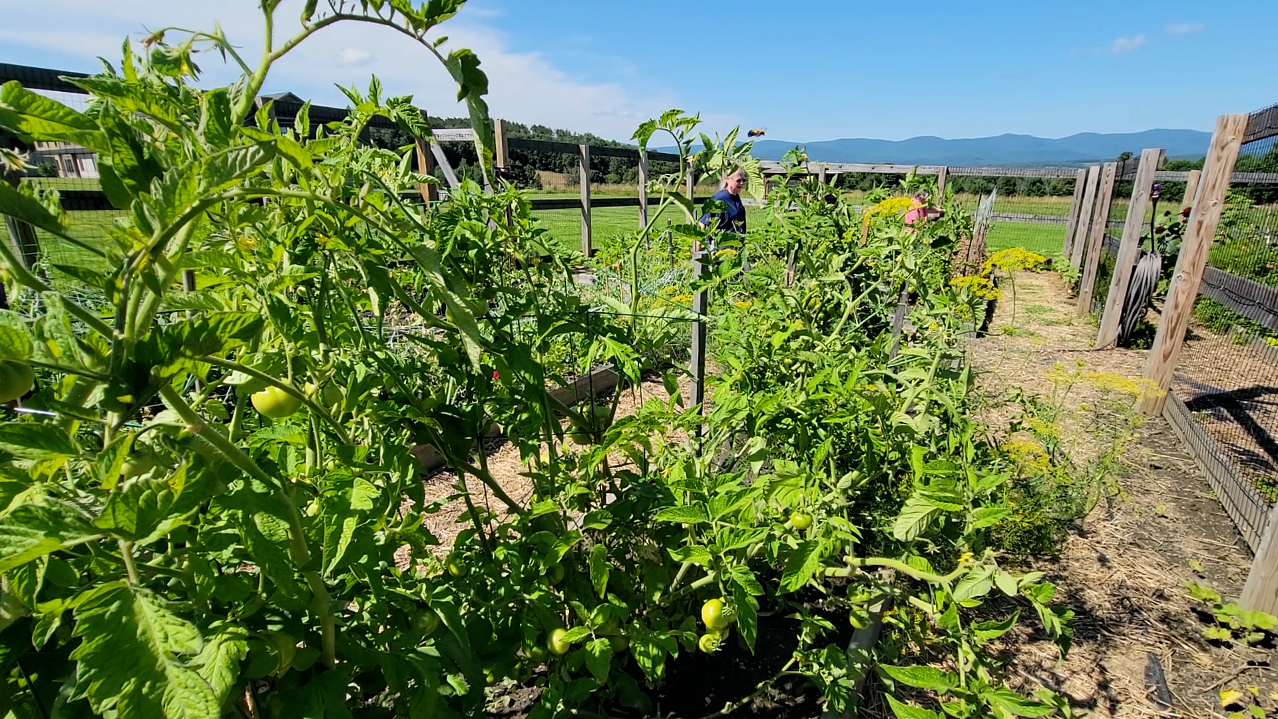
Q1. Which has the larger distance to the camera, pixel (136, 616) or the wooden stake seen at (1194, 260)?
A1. the wooden stake seen at (1194, 260)

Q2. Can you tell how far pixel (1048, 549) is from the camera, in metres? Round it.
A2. 2.8 metres

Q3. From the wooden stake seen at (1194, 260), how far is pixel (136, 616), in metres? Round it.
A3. 4.3 metres

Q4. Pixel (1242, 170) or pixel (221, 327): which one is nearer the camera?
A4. pixel (221, 327)

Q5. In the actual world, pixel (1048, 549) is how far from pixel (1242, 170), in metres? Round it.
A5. 2.2 metres

